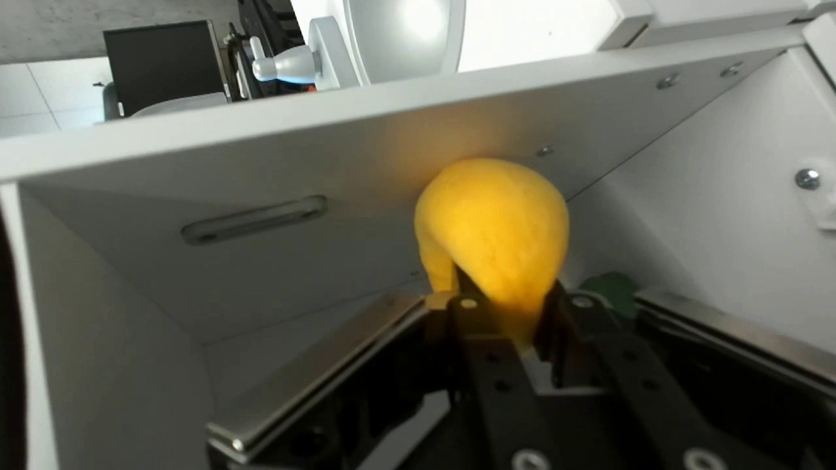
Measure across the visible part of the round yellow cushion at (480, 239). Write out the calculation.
Real size ≈ 5.2 cm
Edge pixels: (414, 214), (560, 271)
Size in the image = sqrt((560 - 414)^2 + (271 - 214)^2) = 157 px
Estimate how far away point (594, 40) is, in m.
0.147
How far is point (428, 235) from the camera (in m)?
0.160
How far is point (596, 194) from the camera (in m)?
0.270
